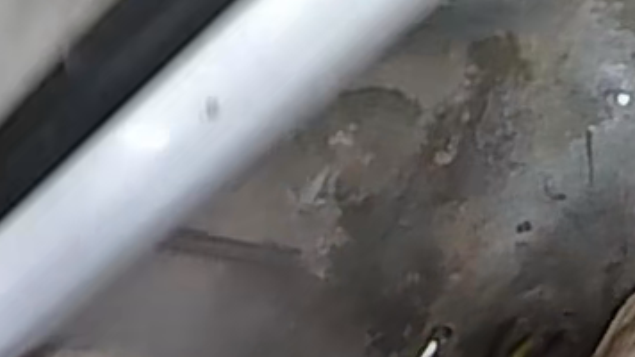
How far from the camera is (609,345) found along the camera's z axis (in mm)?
856

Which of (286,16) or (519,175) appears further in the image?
(519,175)

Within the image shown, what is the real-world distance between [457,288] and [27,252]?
460mm

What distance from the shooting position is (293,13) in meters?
0.47

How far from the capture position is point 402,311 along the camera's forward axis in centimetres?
87.5

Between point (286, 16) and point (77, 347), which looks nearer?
point (286, 16)

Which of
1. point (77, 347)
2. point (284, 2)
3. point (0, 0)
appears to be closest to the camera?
point (0, 0)

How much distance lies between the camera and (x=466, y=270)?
2.872 ft

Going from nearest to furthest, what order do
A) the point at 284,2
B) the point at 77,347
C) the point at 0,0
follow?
the point at 0,0 < the point at 284,2 < the point at 77,347

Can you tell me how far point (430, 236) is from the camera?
880 millimetres

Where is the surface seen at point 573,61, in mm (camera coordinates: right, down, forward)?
(217, -99, 886)

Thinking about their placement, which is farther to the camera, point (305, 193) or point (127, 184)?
point (305, 193)

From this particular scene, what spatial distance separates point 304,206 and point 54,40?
0.57 m

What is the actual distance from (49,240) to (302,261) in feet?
1.31

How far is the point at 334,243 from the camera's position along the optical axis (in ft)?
2.88

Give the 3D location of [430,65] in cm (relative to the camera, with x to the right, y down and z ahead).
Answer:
(9.6, -9.5, 89.0)

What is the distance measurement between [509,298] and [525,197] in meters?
0.09

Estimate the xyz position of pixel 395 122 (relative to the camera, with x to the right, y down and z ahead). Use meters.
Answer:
(0.065, -0.047, 0.885)

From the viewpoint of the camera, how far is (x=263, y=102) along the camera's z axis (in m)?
0.48

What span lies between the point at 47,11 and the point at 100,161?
0.17 m

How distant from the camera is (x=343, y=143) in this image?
882mm

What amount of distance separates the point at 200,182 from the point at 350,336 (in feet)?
1.29

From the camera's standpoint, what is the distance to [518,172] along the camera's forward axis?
0.89 meters
